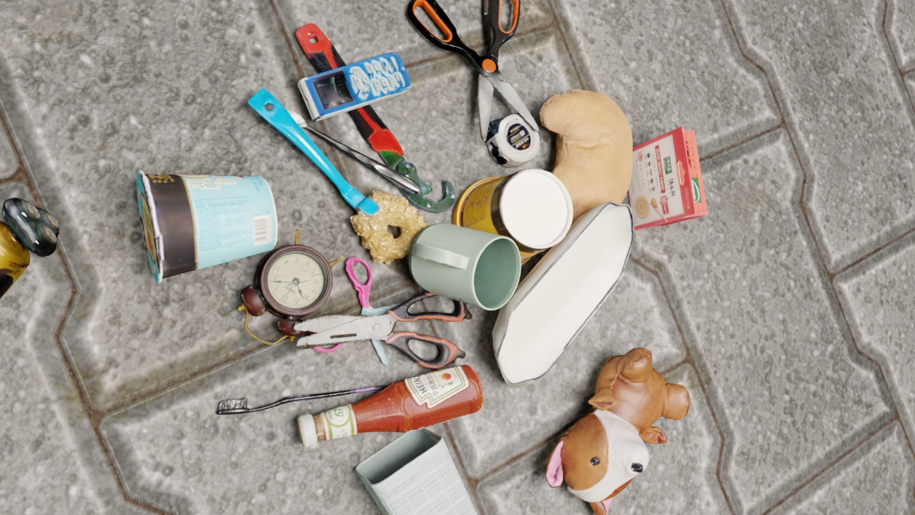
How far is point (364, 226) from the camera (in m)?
0.718
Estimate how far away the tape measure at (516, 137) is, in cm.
83.8
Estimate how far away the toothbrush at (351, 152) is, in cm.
76.3
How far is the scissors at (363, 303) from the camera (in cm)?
75.4
